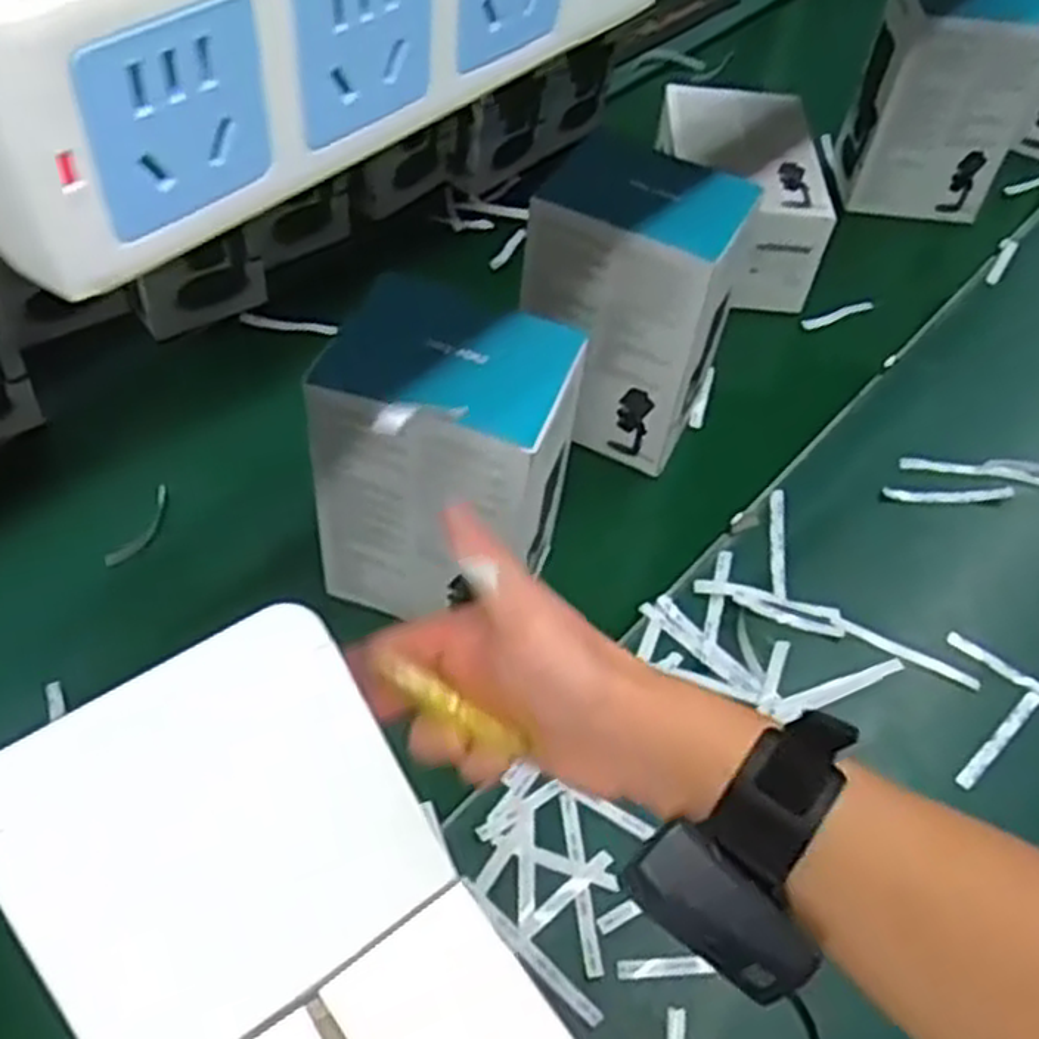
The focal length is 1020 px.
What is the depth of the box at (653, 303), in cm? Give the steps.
Edges: (670, 156), (574, 441)
Physical size ≈ 25.0 cm
Size in the image = √((670 - 574)² + (441 - 156)²) = 301 px
Depth = focal length · physical size / size in the image = 1020 · 25.0 / 301 = 84.7 cm
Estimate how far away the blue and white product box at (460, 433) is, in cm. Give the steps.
Edges: (402, 273), (402, 620)
Physical size ≈ 24.4 cm
Size in the image = 620 - 273 = 347 px
Depth = focal length · physical size / size in the image = 1020 · 24.4 / 347 = 71.7 cm
